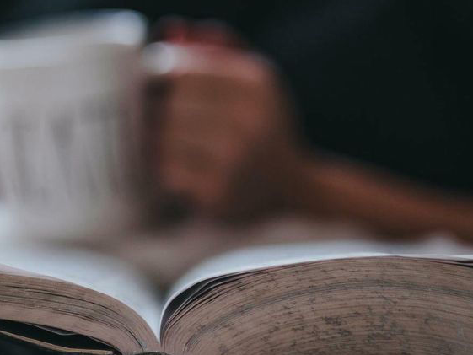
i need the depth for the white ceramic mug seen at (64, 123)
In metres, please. Around 0.400 metres.
